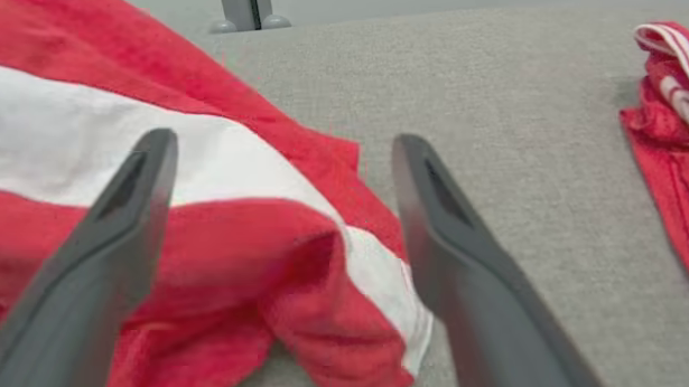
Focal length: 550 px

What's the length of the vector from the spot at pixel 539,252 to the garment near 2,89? roughly 0.194 m
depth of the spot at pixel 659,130 roughly 0.245 m
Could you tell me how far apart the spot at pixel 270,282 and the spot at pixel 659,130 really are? roughly 0.182 m
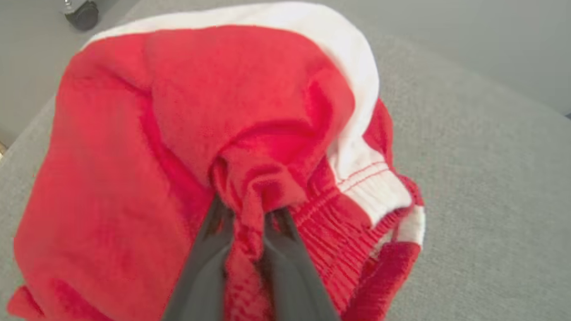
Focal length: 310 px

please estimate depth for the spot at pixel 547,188 roughly 0.232 m
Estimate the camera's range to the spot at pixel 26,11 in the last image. roughly 0.639 m
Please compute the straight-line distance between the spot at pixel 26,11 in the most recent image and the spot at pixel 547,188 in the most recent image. roughly 0.948 m
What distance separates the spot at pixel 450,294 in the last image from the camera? roughly 0.186 m
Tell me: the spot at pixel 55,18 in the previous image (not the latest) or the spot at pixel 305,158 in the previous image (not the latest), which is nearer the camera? the spot at pixel 55,18 in the previous image (not the latest)
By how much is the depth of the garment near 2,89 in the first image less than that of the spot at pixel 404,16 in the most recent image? 0.384 m
